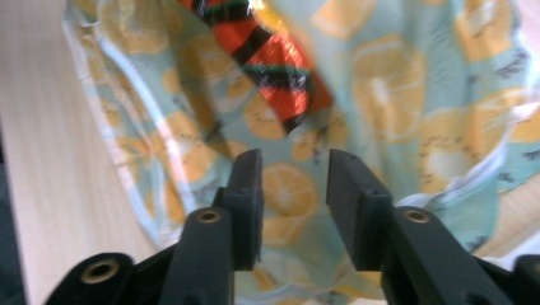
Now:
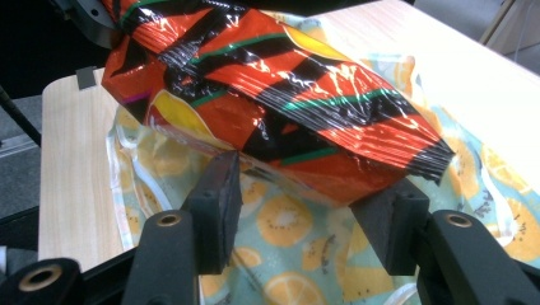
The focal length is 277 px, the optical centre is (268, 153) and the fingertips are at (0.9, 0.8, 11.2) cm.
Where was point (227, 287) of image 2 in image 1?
[213, 173]
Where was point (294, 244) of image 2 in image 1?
[284, 136]
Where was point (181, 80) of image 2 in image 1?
out of view
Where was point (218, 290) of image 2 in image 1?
[203, 175]
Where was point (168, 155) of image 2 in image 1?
[141, 30]
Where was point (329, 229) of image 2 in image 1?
[320, 121]
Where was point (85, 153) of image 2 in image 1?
[43, 47]
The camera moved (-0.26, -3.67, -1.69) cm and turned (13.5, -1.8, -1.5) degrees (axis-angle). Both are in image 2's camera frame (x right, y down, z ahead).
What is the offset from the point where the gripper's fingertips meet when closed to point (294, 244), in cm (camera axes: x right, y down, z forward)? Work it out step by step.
Same point in image 1: (284, 136)
Lens distortion: small
Corrected for the turn = (284, 136) rotated by (-13.5, 1.8, 1.5) degrees = (293, 202)
Shift in y = 202 − 244 = -42 px
Pixels from centre = 202 − 153 = 49 px
Depth = (focal length × move down − pixels from centre × move ahead) ÷ shift = (277 × (-3.67) − 49 × (-1.69)) ÷ (-42) = (-1016.59 − (-82.81)) ÷ (-42) = -933.78 ÷ (-42) = 22.2 cm
Right of the camera = (x − centre x) × depth ÷ focal length = (294 − 268) × 22.2 ÷ 277 = 2.1 cm
Down from the camera = (y − centre y) × depth ÷ focal length = (244 − 153) × 22.2 ÷ 277 = 7.3 cm
From the fingertips = (right, down, depth) − fingertips = (2.1, 7.3, 22.2) − (0.9, 0.8, 11.2) = (1.2, 6.5, 11.0) cm
Is that point where the fingertips would close? no
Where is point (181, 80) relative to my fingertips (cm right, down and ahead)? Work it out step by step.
Same point in image 1: out of view, so can't triangulate
Estimated depth ≈ 9.2 cm
Right of the camera = (x − centre x) × depth ÷ focal length = (181 − 268) × 9.2 ÷ 277 = -2.9 cm
Down from the camera = (y − centre y) × depth ÷ focal length = (80 − 153) × 9.2 ÷ 277 = -2.4 cm
From the fingertips = (right, down, depth) − fingertips = (-2.9, -2.4, 9.2) − (0.9, 0.8, 11.2) = (-3.8, -3.2, -2.0) cm
Is that point where the fingertips would close? no
